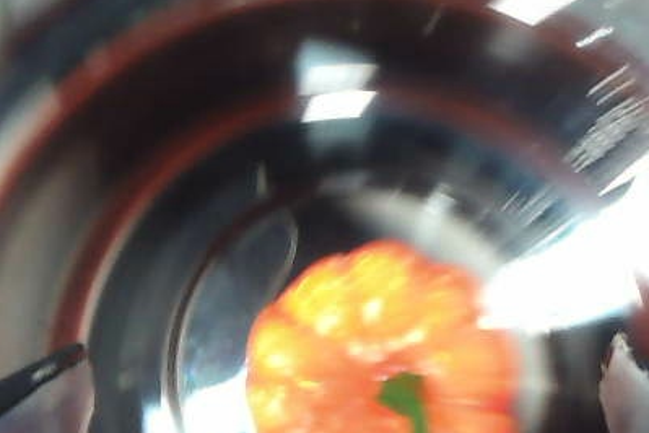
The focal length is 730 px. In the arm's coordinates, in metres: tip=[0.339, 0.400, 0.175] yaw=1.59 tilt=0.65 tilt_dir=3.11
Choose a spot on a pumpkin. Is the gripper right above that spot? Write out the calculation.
Pumpkin: pixel (383, 383)
Going straight down, the gripper lands at: (337, 384)
Gap right in the image ≈ 0.011 m
Gap up in the image ≈ 0.000 m
Image right, in the arm's axes = (cos(yaw), sin(yaw)) = (cos(1.59), sin(1.59)) = (-0.019, 1.000)
Image up, in the arm's axes = (-sin(yaw), cos(yaw)) = (-1.000, -0.019)
Move = gap right * image right + gap up * image up = 0.011 * (-0.019, 1.000) + 0.000 * (-1.000, -0.019) = (0.000, 0.011) m
New position = tip + move = (0.339, 0.400) + (0.000, 0.011) = (0.339, 0.411) m
Length of the move = sqrt(0.000^2 + 0.011^2) = 0.011 m
Lined up (within 0.02 m)? 0.011 < 0.02, so yes
